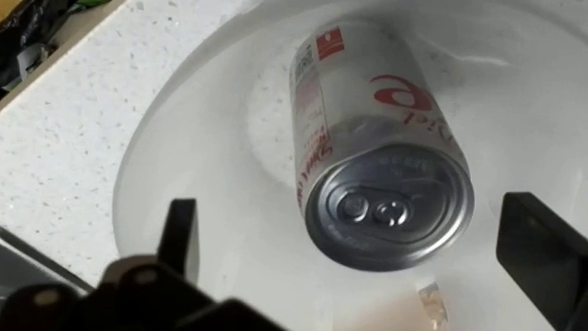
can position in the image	(x=385, y=138)
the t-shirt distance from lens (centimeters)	Not in the image
